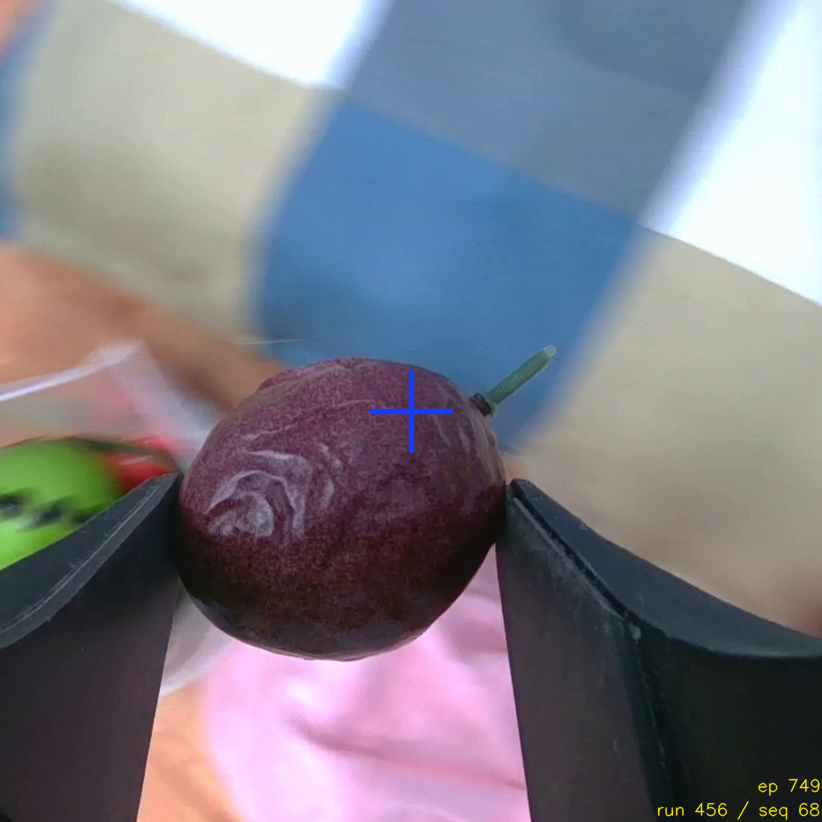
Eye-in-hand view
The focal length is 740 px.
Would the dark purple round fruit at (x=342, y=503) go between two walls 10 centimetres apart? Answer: yes
